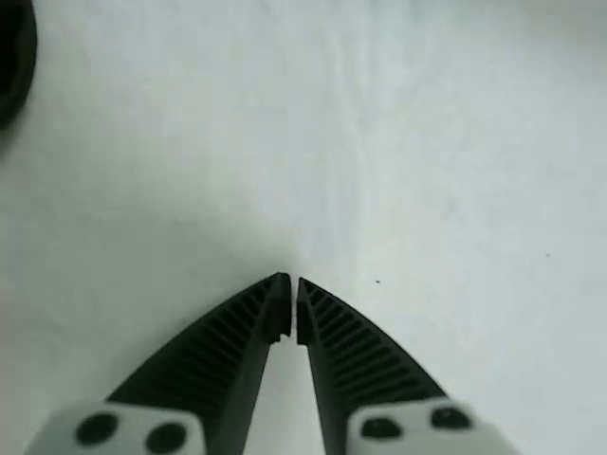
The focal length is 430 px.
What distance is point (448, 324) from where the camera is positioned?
5.42 inches

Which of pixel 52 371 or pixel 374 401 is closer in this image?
pixel 374 401

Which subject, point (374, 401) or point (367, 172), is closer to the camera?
point (374, 401)

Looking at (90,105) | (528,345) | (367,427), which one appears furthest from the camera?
(528,345)

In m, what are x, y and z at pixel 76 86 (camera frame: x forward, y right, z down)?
(0.115, -0.059, -0.036)

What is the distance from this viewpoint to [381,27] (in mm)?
122

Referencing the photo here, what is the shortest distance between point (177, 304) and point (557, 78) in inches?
5.22

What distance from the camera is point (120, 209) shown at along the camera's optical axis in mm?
120

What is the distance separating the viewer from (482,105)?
0.129 metres

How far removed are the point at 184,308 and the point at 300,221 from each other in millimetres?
42

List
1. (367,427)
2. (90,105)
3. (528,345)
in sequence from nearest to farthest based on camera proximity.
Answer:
(367,427) < (90,105) < (528,345)

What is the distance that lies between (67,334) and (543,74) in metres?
0.159

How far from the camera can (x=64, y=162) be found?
117 millimetres

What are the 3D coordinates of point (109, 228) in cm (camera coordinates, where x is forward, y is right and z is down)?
(12.0, -5.3, 0.2)

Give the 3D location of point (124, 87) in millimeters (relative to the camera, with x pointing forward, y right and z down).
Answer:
(116, -47, -36)

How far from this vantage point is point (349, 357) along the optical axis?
0.095 m

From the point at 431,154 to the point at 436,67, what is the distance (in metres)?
0.025

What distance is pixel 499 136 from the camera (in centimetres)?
13.2

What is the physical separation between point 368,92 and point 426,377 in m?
0.078

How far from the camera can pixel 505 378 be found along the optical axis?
0.140m

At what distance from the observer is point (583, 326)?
5.61 inches

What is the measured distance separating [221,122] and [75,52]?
0.135 ft

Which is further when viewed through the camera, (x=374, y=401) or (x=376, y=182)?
(x=376, y=182)
